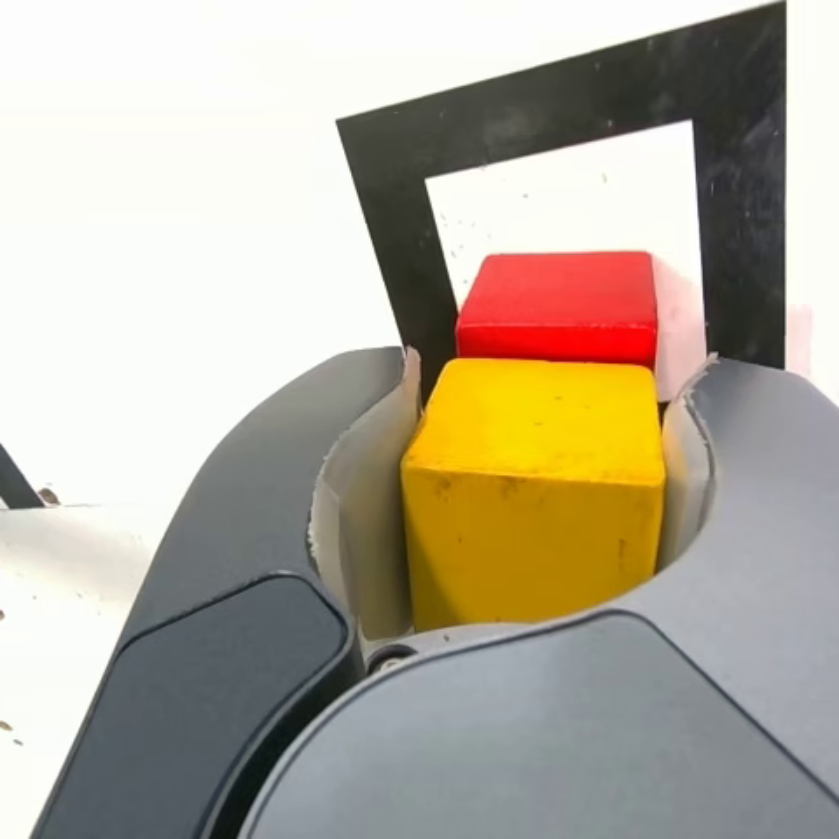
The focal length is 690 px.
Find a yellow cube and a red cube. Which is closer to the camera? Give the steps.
Yellow cube: pixel (584, 506), depth: about 10.3 cm
Red cube: pixel (549, 306), depth: about 14.0 cm
Depths: 10.3 < 14.0
Answer: yellow cube
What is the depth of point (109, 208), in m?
0.191
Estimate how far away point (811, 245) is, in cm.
15.3
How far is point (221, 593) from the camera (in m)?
0.074
